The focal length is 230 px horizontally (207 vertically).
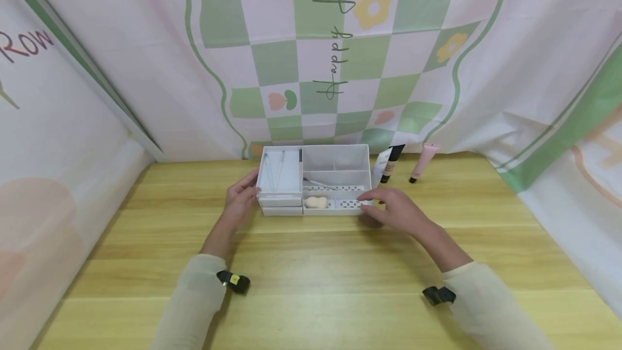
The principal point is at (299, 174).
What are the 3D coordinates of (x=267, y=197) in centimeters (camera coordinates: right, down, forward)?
(-6.8, 5.4, 49.5)

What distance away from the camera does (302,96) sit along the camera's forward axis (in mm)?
518

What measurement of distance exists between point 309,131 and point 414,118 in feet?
0.856

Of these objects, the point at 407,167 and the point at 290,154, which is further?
the point at 407,167

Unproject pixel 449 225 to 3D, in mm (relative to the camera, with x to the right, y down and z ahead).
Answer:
(336, 125, 520)

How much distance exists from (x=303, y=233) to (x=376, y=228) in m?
0.164

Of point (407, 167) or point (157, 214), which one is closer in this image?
point (157, 214)

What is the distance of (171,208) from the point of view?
0.586 meters

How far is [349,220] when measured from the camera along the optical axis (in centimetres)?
53.8

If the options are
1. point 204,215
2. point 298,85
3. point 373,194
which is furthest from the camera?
point 204,215

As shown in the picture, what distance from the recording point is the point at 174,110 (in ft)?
1.801

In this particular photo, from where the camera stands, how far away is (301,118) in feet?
1.857

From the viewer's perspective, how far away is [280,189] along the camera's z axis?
500 mm

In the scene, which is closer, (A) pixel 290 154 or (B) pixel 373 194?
(B) pixel 373 194

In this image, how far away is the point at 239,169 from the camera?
707 mm

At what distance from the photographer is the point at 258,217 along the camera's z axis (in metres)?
0.565

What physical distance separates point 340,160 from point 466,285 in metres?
0.376

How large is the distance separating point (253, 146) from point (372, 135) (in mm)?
332

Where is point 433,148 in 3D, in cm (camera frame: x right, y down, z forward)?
(29.5, -6.4, 50.9)

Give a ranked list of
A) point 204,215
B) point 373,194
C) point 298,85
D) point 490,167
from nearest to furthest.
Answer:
point 373,194 → point 298,85 → point 204,215 → point 490,167

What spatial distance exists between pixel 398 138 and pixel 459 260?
1.181 ft

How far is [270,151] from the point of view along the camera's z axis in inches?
23.09

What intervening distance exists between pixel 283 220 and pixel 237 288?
0.599 ft
